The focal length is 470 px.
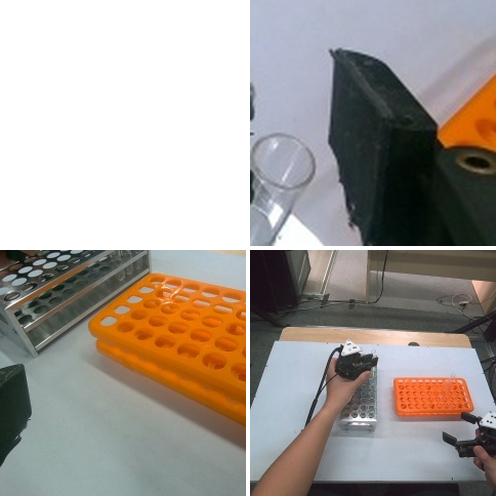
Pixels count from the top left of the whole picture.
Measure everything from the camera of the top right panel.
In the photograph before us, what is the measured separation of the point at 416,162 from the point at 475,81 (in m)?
0.277

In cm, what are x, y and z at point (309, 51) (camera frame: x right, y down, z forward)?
(-4.2, -4.9, 32.0)

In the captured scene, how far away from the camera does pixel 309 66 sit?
308 mm

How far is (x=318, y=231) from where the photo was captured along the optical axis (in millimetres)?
228

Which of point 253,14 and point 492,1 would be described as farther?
point 492,1

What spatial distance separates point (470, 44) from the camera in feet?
1.269

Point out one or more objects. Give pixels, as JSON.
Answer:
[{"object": "clear glass tube", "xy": [279, 186]}]

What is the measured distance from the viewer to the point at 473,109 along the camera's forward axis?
249 millimetres

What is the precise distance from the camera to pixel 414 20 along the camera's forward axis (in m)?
0.386

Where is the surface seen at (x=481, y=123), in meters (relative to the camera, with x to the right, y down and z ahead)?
(0.049, -0.001, 0.246)

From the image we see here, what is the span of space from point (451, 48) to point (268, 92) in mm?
155

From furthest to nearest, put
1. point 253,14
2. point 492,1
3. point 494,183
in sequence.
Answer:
point 492,1
point 253,14
point 494,183

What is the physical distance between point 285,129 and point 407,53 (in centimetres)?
12.6

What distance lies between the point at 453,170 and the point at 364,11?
31.1cm

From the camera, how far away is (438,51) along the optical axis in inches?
14.45

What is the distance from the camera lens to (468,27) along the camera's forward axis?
40.3 cm

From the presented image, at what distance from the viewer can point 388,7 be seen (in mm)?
389
